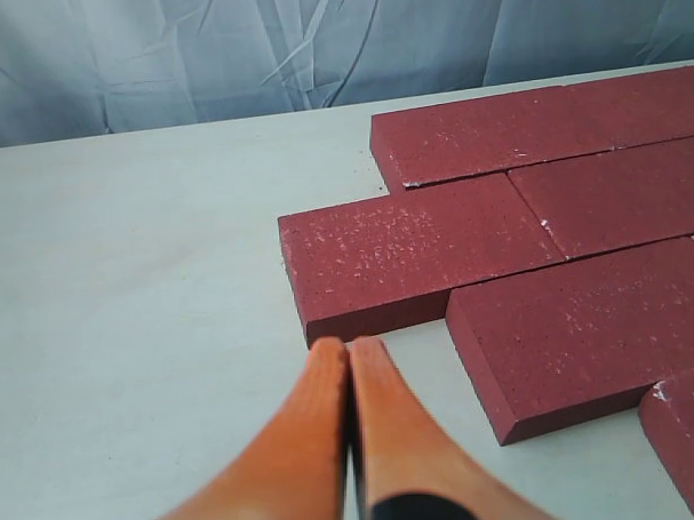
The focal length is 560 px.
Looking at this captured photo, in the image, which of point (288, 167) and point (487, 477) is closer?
point (487, 477)

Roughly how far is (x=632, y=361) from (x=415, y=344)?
0.171 m

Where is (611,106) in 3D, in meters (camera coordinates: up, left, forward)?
(0.176, -0.302, 0.645)

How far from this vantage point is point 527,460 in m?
0.448

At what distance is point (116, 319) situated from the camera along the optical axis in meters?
0.514

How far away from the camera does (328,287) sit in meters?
0.484

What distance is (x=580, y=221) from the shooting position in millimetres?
536

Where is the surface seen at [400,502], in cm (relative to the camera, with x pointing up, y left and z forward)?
(-2.7, -0.6, 6.4)

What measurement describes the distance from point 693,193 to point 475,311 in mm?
273

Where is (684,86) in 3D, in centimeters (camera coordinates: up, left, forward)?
(20.7, -40.1, 67.2)

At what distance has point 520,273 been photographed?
497 mm

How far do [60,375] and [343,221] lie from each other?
0.908ft

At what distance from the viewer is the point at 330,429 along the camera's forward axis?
0.083 m

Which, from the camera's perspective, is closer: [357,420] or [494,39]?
[357,420]

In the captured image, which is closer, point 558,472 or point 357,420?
point 357,420

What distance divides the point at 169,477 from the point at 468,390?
0.246 m

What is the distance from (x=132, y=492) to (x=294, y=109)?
0.510 m

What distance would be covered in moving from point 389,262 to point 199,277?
0.611ft

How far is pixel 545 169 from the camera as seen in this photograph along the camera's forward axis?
1.895ft

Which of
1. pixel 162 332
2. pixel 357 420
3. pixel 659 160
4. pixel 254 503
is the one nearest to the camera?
pixel 254 503

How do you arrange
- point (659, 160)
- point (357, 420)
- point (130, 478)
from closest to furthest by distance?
1. point (357, 420)
2. point (130, 478)
3. point (659, 160)

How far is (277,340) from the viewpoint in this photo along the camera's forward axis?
506mm

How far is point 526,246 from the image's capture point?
1.691 ft
